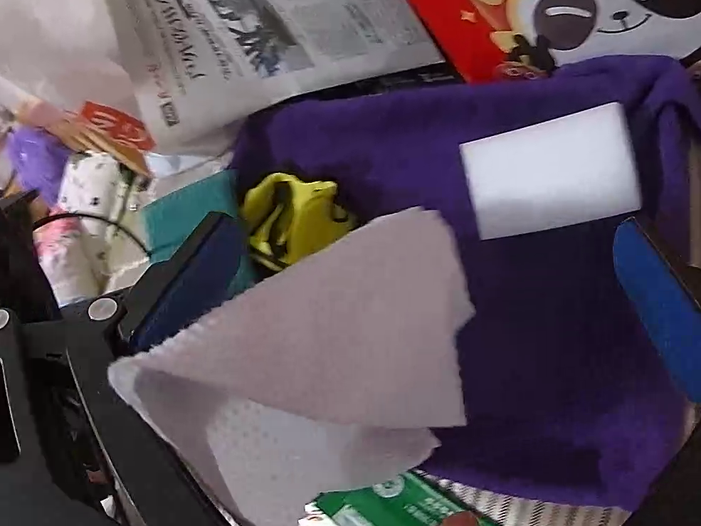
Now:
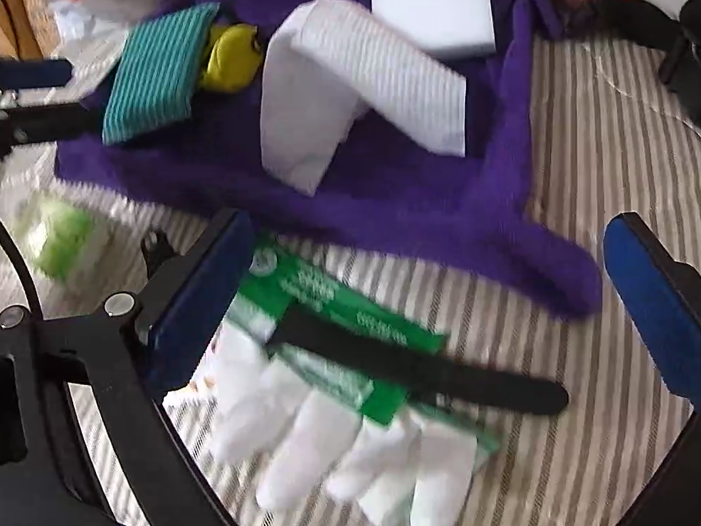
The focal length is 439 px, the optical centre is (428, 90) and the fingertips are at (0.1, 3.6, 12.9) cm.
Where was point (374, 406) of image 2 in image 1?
out of view
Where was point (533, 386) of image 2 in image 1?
out of view
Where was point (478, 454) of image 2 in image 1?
out of view
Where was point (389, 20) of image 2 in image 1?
[490, 190]
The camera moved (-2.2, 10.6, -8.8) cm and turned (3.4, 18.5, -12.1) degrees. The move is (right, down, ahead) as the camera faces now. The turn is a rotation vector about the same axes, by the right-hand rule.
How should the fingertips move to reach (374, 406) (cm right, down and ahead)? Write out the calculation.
Match in image 1: out of view, so can't triangulate
Depth by eye ≈ 14.7 cm
Right of the camera ≈ -2.3 cm
Down from the camera ≈ 13.1 cm
From the fingertips = (right, down, depth) - fingertips = (-2.3, 13.1, 14.7) - (0.1, 3.6, 12.9) = (-2.4, 9.5, 1.8) cm
Would closing now pinch that exact spot? no
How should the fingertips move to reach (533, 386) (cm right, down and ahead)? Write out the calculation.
Match in image 1: out of view, so can't triangulate
Depth by eye ≈ 15.6 cm
Right of the camera ≈ 4.6 cm
Down from the camera ≈ 12.9 cm
From the fingertips = (right, down, depth) - fingertips = (4.6, 12.9, 15.6) - (0.1, 3.6, 12.9) = (4.5, 9.3, 2.7) cm
Would closing now pinch that exact spot? no
